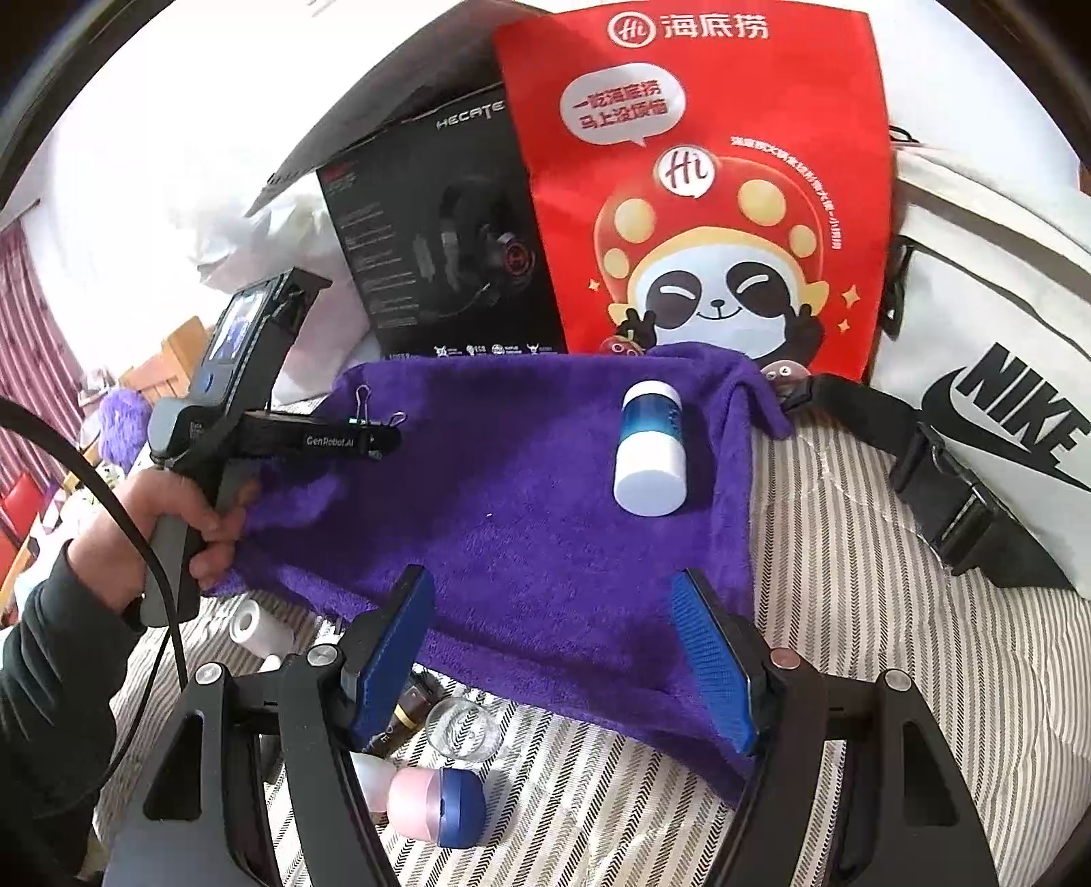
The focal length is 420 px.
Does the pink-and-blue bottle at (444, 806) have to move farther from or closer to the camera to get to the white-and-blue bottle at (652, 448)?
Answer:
Farther
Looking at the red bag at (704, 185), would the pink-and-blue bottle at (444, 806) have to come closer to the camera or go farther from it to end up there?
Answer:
Farther
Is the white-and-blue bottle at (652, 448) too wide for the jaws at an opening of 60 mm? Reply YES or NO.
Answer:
NO
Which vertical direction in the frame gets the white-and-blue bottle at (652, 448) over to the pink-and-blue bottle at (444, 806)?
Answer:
Down
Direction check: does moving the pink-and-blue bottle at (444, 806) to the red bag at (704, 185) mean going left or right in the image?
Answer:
Right
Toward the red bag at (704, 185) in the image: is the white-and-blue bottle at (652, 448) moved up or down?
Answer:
Up
